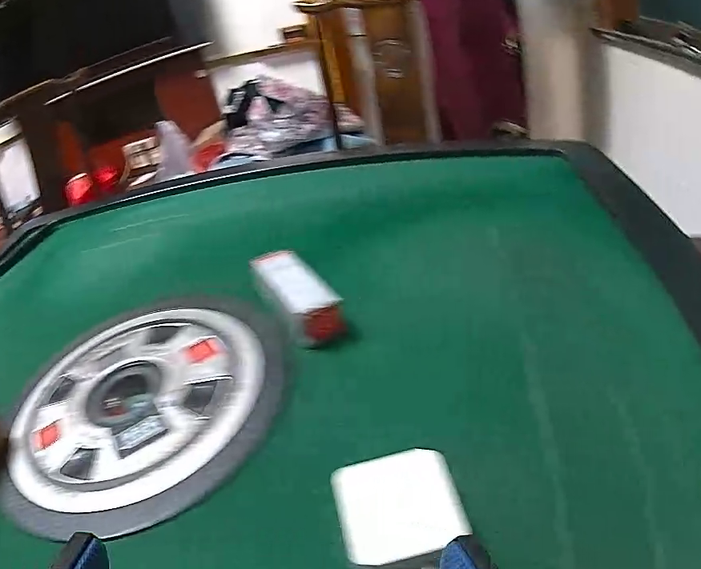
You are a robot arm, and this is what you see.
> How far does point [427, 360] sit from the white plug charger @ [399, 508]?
Approx. 118 mm
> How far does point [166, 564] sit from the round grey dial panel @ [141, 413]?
Approx. 110 mm
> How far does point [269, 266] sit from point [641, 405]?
Approx. 262 mm
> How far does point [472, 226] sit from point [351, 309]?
Approx. 150 mm
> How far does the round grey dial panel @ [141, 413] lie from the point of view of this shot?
Approx. 274 mm
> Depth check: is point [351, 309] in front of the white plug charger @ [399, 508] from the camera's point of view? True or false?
False
